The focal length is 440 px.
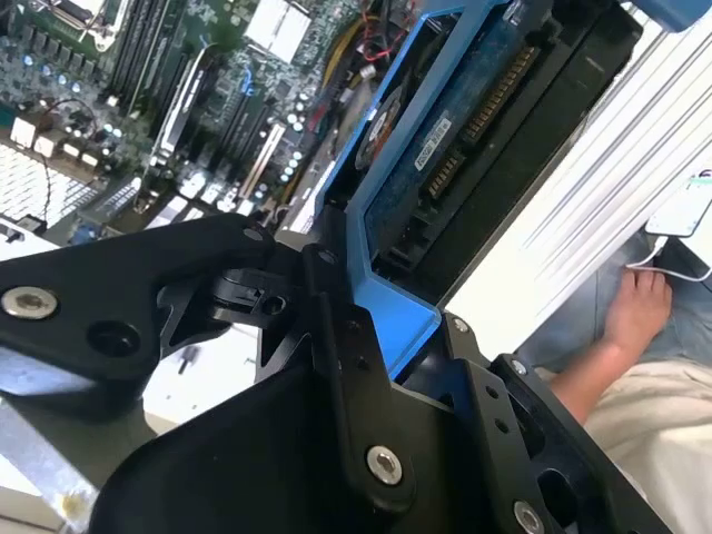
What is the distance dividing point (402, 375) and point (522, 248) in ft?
1.431

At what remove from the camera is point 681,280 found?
0.723 metres

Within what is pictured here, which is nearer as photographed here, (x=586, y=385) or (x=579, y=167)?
(x=579, y=167)

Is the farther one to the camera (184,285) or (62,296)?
(184,285)

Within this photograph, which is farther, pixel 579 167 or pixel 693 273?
pixel 693 273

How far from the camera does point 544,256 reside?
0.523 metres

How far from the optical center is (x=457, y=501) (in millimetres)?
72

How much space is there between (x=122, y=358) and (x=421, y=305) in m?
0.076

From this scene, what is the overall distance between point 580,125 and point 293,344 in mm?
88

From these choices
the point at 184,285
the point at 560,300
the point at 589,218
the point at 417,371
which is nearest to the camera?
the point at 184,285

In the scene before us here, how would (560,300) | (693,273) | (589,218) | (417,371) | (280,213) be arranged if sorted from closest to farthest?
(417,371) → (280,213) → (589,218) → (560,300) → (693,273)

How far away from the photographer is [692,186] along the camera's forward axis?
1.906ft

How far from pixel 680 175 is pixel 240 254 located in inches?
21.19

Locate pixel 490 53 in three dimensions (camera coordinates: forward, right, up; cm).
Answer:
(11.6, 3.6, 5.6)

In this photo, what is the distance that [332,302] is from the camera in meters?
0.093

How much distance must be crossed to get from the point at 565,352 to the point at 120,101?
0.794m

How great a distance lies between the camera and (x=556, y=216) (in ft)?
1.629

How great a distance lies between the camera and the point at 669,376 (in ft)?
2.424

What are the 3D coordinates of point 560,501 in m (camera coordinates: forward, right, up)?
(0.094, 0.044, -0.051)

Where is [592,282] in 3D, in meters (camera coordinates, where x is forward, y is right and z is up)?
(0.754, 0.408, -0.027)

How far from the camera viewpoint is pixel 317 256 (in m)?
0.113

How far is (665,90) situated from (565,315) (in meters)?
0.452

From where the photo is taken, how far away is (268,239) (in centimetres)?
10.8
